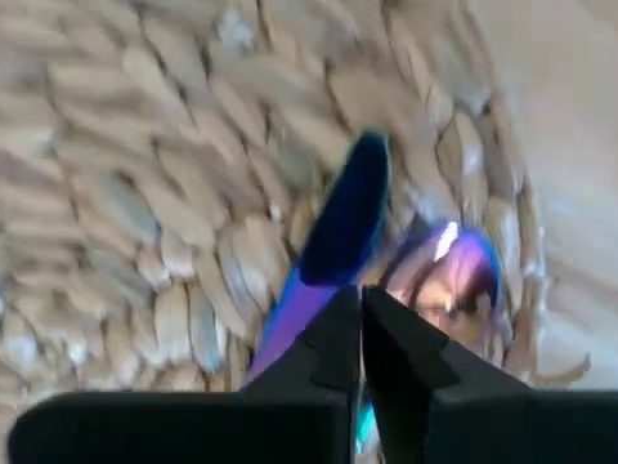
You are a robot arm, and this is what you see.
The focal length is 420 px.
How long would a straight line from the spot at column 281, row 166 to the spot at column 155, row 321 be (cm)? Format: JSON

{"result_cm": 6.8}

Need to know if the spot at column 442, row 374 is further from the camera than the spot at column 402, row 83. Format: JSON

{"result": false}

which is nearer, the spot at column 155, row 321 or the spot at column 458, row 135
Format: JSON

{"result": "spot at column 458, row 135"}

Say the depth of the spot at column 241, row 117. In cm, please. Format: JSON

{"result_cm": 12.8}

